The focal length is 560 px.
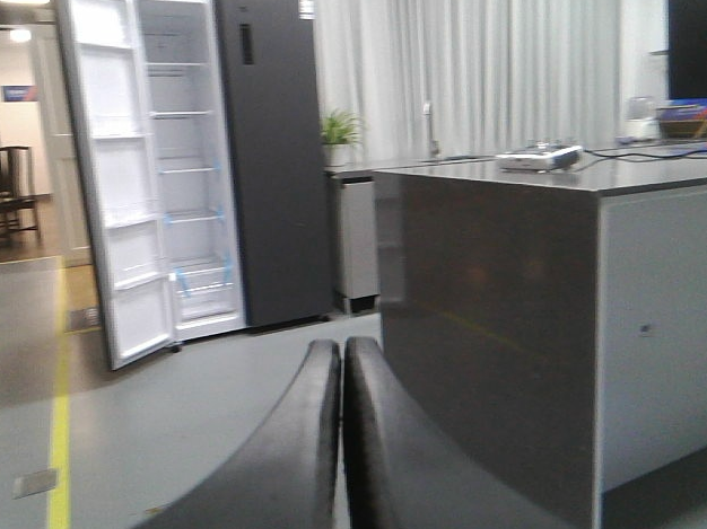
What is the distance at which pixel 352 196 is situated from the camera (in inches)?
121.86

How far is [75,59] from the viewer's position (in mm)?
2180

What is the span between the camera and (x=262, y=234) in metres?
2.905

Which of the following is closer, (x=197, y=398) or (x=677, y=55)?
(x=677, y=55)

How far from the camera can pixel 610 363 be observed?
126.1 cm

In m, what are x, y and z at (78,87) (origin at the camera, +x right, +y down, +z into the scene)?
(-1.100, -0.711, 2.198)

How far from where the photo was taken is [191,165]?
3.186 meters

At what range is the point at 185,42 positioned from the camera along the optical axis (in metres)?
3.010

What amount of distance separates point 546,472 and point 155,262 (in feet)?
6.587

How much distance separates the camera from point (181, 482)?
176.8 centimetres

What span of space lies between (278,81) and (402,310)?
64.76 inches

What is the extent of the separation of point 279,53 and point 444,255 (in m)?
1.805

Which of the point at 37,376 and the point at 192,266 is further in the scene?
the point at 192,266

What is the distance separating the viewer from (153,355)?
2.768 meters

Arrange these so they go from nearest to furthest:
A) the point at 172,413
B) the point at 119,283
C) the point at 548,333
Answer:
the point at 548,333, the point at 172,413, the point at 119,283

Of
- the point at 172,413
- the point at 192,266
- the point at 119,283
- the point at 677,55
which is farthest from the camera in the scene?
the point at 192,266

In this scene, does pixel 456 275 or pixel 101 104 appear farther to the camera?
pixel 101 104

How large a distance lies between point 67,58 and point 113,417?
4.673 ft

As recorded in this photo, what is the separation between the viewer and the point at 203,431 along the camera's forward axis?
2.049 meters

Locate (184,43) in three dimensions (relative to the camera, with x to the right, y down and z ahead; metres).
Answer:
(-0.927, -1.217, 3.012)

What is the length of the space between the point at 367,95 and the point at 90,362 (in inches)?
92.55

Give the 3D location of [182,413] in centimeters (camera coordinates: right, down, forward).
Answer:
(-66.5, 57.8, 219.1)

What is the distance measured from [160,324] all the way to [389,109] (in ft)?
7.128
